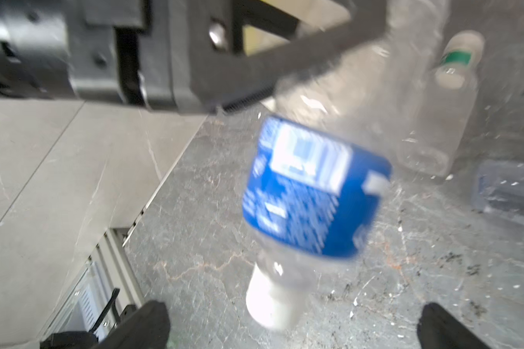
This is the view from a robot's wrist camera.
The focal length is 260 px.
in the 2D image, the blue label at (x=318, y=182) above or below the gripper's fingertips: above
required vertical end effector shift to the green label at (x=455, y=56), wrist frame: 6 centimeters up
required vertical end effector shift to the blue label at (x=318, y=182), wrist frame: 4 centimeters up
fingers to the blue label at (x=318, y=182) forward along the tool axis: 2 centimeters
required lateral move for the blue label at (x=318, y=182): right
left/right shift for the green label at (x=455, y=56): 19 centimeters right
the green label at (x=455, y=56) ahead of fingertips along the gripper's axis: 26 centimeters
